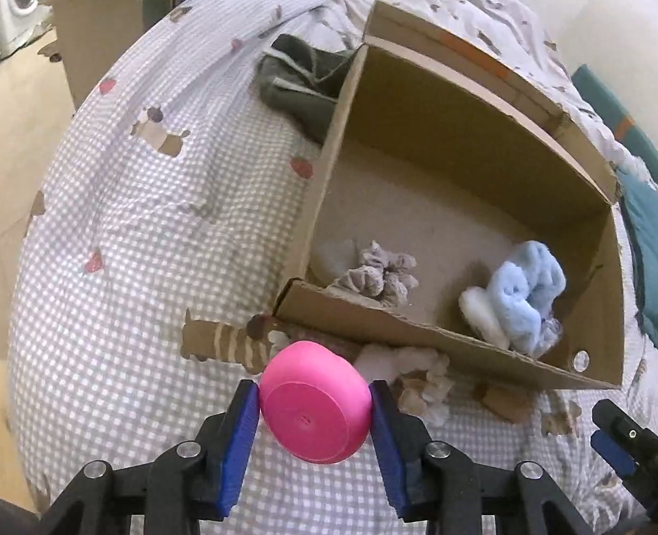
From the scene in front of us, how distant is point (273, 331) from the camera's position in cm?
20.1

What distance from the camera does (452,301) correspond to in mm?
256

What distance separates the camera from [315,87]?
0.311 m

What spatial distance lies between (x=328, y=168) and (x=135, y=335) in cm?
15.2

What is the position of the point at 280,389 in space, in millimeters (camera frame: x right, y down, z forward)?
(-17, 42, 106)

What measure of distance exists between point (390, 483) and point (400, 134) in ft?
0.856

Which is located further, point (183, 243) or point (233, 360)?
point (183, 243)

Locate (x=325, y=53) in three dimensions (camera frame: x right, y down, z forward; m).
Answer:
(0.000, -0.259, 0.329)

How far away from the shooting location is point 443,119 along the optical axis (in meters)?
0.230

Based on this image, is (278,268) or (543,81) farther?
(543,81)

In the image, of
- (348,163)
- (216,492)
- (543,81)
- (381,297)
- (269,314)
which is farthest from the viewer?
(543,81)

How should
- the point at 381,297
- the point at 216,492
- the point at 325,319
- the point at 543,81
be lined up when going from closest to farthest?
the point at 216,492 < the point at 325,319 < the point at 381,297 < the point at 543,81

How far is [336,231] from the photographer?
0.818 feet

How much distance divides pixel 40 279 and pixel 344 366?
222mm

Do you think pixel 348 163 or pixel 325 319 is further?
pixel 348 163

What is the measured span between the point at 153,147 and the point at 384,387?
0.266 m

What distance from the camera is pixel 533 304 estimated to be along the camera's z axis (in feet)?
0.775

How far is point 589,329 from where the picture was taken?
0.750ft

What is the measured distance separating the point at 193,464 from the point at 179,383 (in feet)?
0.393

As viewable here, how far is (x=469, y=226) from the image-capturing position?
290 millimetres

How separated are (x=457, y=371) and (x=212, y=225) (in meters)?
0.220

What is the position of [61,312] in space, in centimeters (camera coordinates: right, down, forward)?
(-18.0, 2.5, 16.1)

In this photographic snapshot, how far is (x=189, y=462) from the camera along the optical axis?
6.5cm
